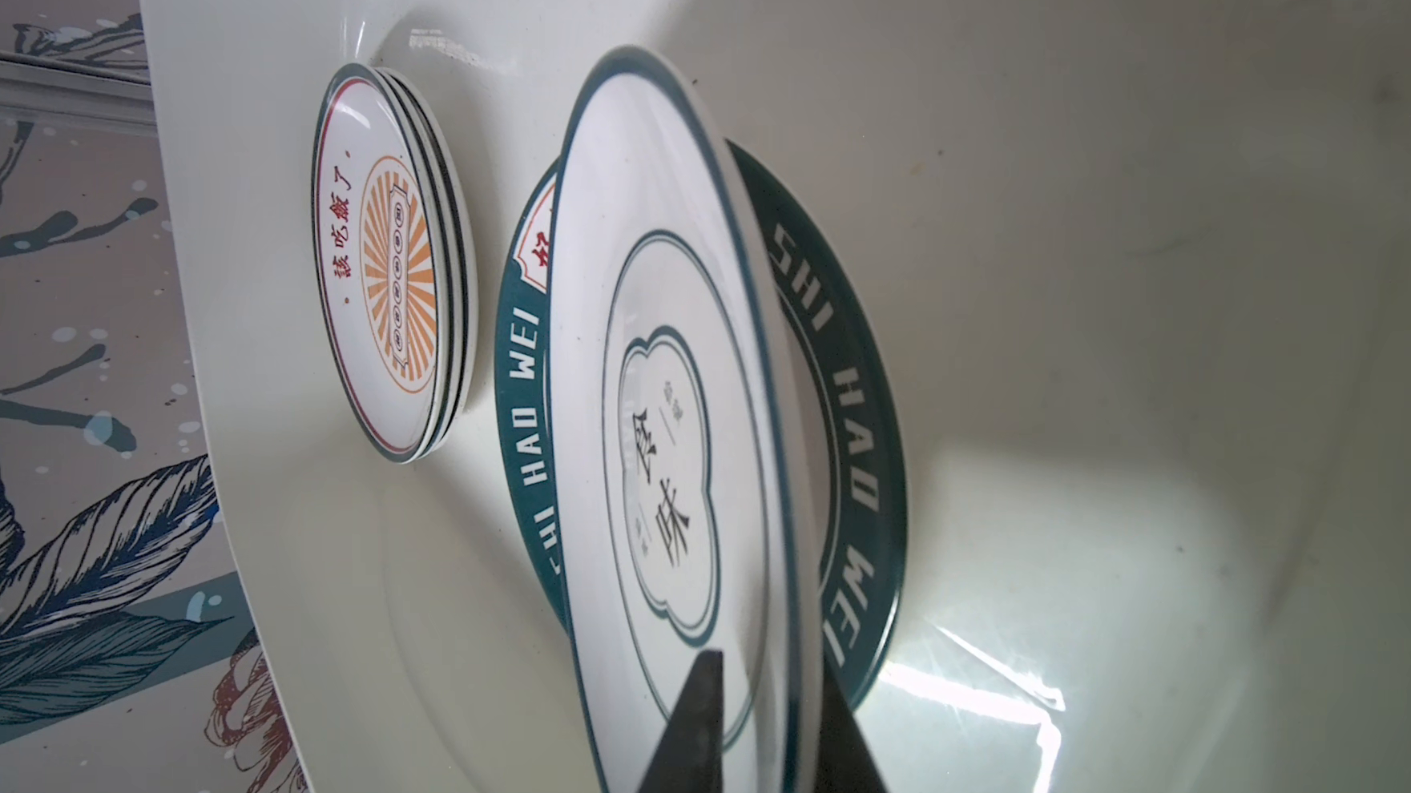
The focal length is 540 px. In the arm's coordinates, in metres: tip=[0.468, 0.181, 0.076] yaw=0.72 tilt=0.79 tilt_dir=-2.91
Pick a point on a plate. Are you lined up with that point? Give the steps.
Plate: pixel (675, 407)
Where the gripper would land if it went straight down: (862, 590)
Gap right in the image ≈ -0.044 m
Gap up in the image ≈ 0.037 m
Image right, in the arm's axes = (cos(yaw), sin(yaw)) = (cos(0.72), sin(0.72)) = (0.752, 0.659)
Image up, in the arm's axes = (-sin(yaw), cos(yaw)) = (-0.659, 0.752)
Move = gap right · image right + gap up · image up = -0.044 · (0.752, 0.659) + 0.037 · (-0.659, 0.752) = (-0.057, -0.001) m
Target = tip + move = (0.468, 0.181) + (-0.057, -0.001) = (0.411, 0.180) m
Distance to move = √((-0.057)² + (-0.001)²) = 0.057 m
Lined up (within 0.02 m)? 0.057 ≥ 0.02, so no
